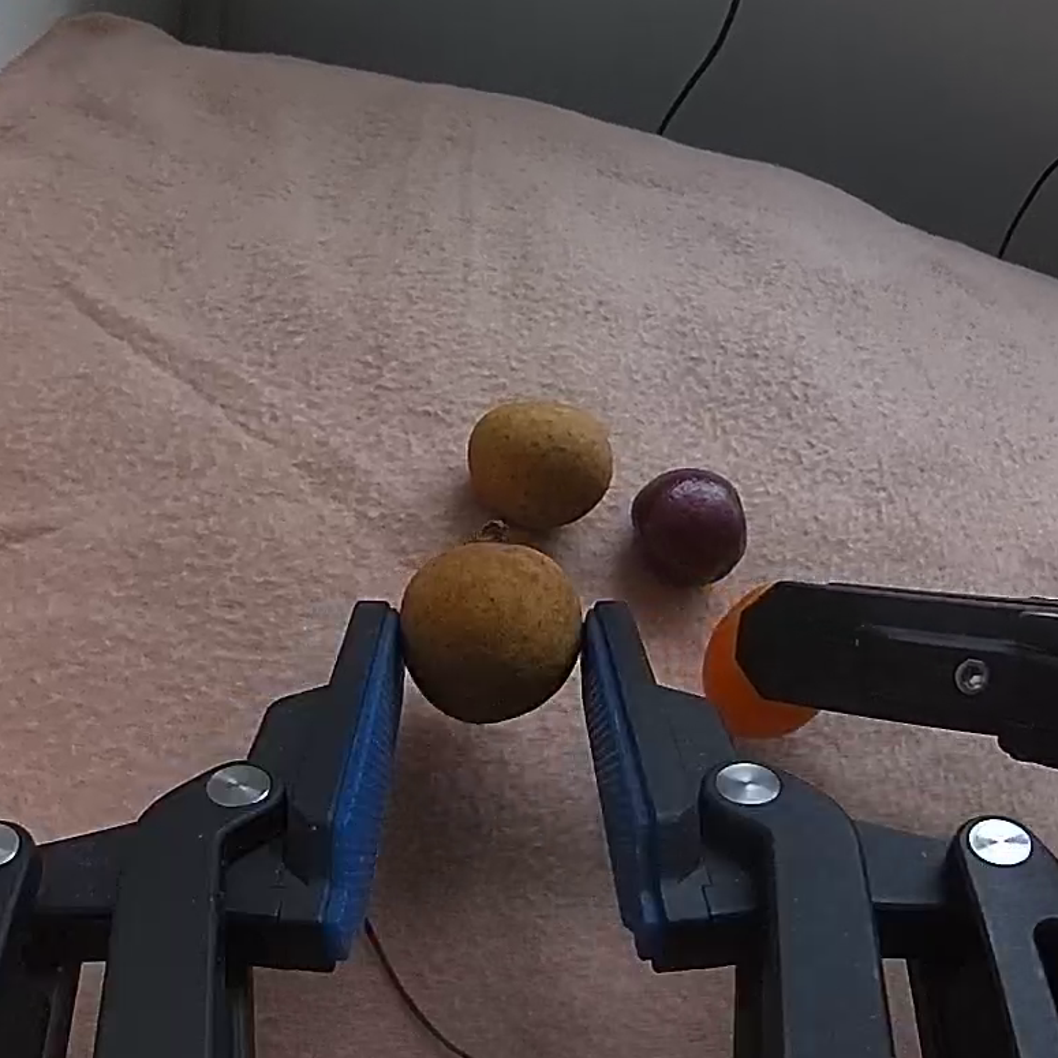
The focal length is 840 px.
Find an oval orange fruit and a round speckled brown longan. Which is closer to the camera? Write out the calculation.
Oval orange fruit: pixel (725, 676), depth ~ 13.2 cm
Round speckled brown longan: pixel (490, 615), depth ~ 10.9 cm
Depths: 10.9 < 13.2
Answer: round speckled brown longan
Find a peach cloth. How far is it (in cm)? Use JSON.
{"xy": [58, 473], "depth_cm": 14.5}
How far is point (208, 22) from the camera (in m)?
0.396
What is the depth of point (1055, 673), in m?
0.080
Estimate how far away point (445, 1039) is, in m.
0.096
